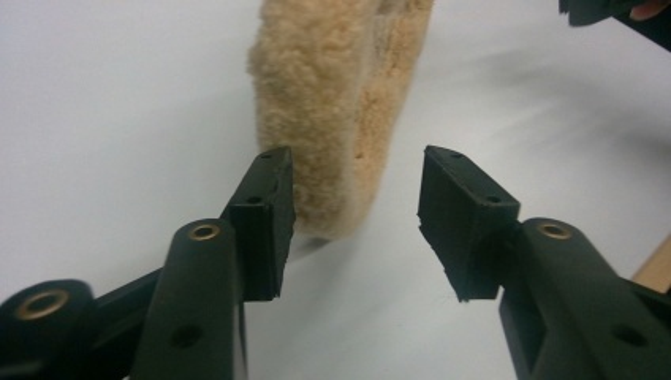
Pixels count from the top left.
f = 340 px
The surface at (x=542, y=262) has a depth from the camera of 2.6 inches.
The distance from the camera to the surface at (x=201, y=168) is 7.6 inches.
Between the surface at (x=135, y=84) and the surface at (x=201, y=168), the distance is 3.2 inches.
